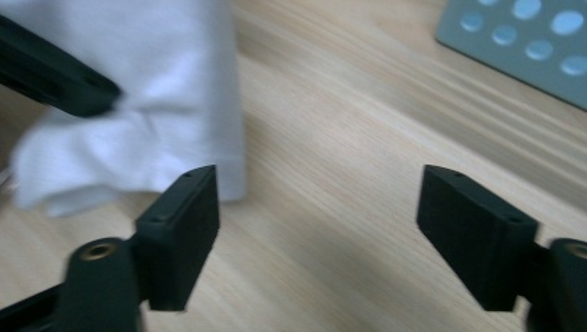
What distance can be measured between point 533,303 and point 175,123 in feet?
0.38

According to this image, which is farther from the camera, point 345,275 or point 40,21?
point 345,275

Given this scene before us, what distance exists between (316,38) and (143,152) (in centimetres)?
11.1

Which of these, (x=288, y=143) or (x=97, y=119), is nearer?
(x=97, y=119)

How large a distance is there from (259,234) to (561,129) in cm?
14.9

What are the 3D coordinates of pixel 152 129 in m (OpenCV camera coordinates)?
(-0.054, -0.014, 0.115)

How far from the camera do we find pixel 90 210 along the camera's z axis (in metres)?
0.15

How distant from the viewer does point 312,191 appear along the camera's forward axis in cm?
14.2

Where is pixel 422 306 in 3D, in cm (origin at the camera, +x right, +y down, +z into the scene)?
(5.3, 5.8, 12.3)

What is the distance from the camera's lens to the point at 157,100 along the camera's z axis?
0.11m

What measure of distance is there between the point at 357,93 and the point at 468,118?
0.06m

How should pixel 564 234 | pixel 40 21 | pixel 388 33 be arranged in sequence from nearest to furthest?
pixel 40 21 < pixel 564 234 < pixel 388 33

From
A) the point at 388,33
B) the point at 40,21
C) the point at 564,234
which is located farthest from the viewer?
the point at 388,33

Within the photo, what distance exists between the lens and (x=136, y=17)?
0.308 ft

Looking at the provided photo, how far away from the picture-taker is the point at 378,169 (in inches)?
5.60

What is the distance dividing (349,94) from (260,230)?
0.268 feet

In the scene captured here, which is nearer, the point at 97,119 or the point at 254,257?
the point at 97,119

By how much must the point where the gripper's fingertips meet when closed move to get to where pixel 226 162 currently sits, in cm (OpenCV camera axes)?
(-3.5, -0.8, 0.5)

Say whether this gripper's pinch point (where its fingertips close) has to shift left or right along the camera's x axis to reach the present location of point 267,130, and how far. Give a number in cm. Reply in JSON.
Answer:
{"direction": "left", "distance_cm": 2.2}

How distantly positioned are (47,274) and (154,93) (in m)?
0.11

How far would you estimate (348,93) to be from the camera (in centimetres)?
15.6

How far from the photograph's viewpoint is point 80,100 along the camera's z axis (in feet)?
0.34

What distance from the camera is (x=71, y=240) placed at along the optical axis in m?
0.15

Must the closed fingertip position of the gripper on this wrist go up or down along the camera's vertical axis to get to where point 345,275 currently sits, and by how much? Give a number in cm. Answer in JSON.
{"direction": "down", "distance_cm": 4.1}

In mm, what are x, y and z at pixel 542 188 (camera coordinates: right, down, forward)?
(110, 10, 132)

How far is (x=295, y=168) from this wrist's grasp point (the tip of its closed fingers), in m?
0.04

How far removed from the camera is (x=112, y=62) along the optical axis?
0.10 metres
